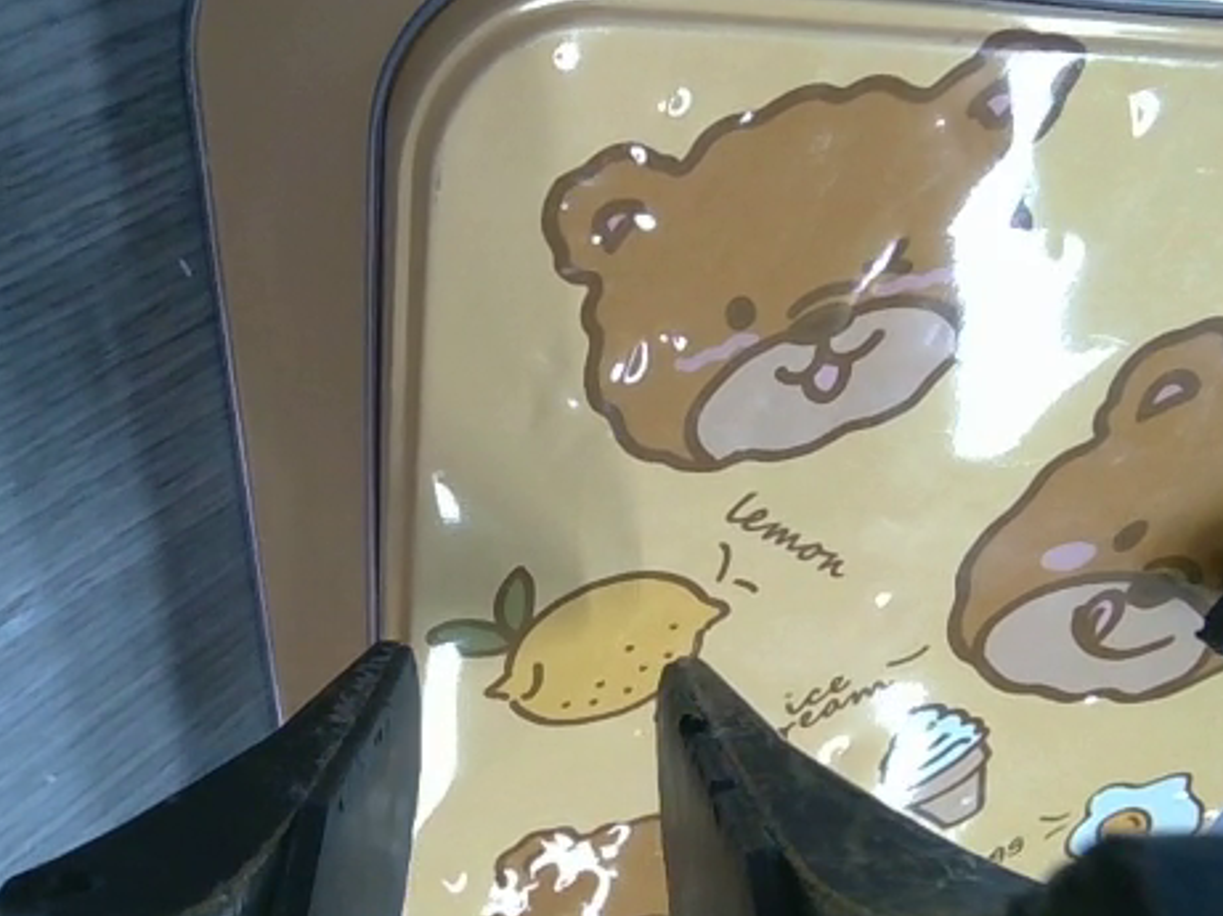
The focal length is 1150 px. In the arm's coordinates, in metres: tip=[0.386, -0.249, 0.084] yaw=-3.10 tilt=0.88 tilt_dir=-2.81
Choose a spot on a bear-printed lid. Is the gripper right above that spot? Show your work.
Bear-printed lid: pixel (929, 304)
Going straight down, the gripper lands at: (505, 643)
Error right in the image ≈ 0.045 m
Error up in the image ≈ 0.041 m
Image right, in the arm's axes = (cos(yaw), sin(yaw)) = (cos(-3.10), sin(-3.10)) = (-0.999, -0.042)
Image up, in the arm's axes = (-sin(yaw), cos(yaw)) = (0.042, -0.999)
Move = error right × image right + error up × image up = 0.045 × (-0.999, -0.042) + 0.041 × (0.042, -0.999) = (-0.043, -0.043) m
New position = tip + move = (0.386, -0.249) + (-0.043, -0.043) = (0.343, -0.292) m
Length of the move = √((-0.043)² + (-0.043)²) = 0.061 m
Lined up (within 0.02 m)? 0.061 ≥ 0.02, so no
